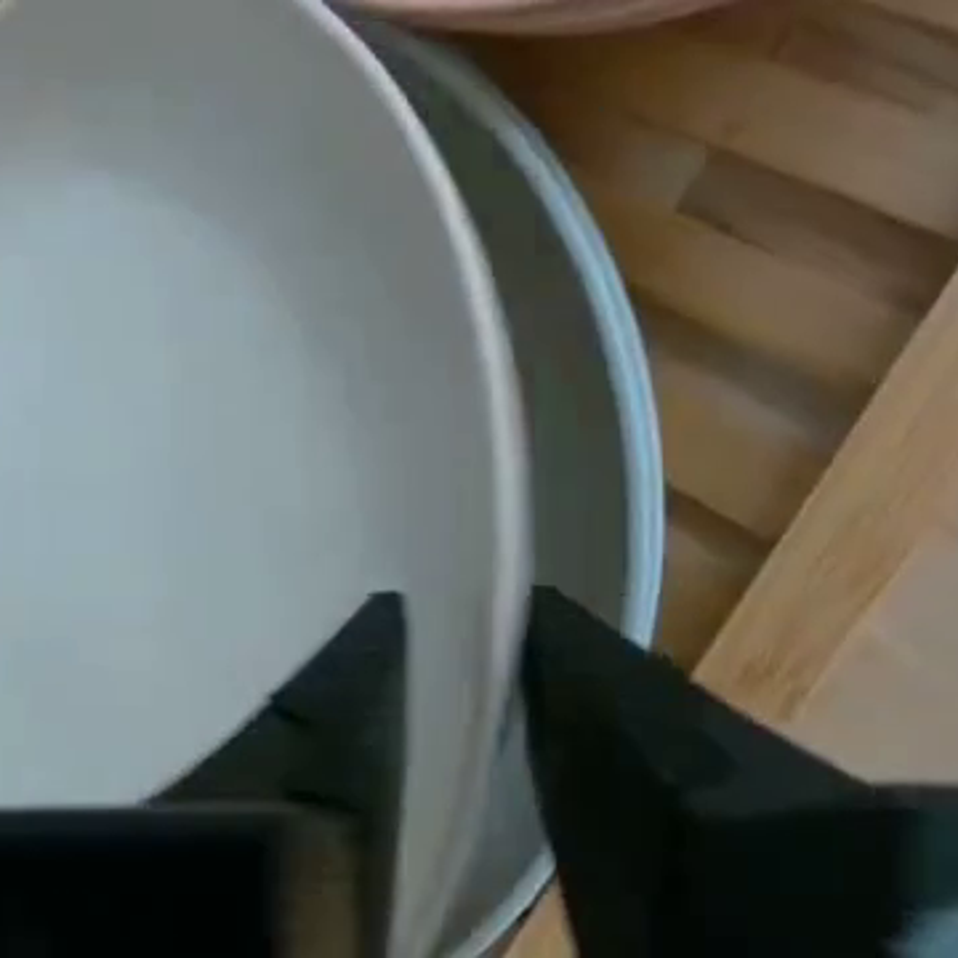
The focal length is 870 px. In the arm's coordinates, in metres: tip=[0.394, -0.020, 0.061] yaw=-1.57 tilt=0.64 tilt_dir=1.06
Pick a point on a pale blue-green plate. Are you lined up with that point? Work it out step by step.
Pale blue-green plate: pixel (592, 506)
Going straight down, the gripper lands at: (600, 571)
Offset right in the picture ≈ -0.002 m
Offset up in the picture ≈ 0.011 m
Picture right, in the arm's axes = (cos(yaw), sin(yaw)) = (cos(-1.57), sin(-1.57)) = (0.001, -1.000)
Picture up, in the arm's axes = (-sin(yaw), cos(yaw)) = (1.000, 0.001)
Move = offset right × picture right + offset up × picture up = -0.002 × (0.001, -1.000) + 0.011 × (1.000, 0.001) = (0.011, 0.002) m
Target = tip + move = (0.394, -0.020) + (0.011, 0.002) = (0.405, -0.018) m
Distance to move = √(0.011² + 0.002²) = 0.011 m
Lined up (within 0.02 m)? 0.011 < 0.02, so yes
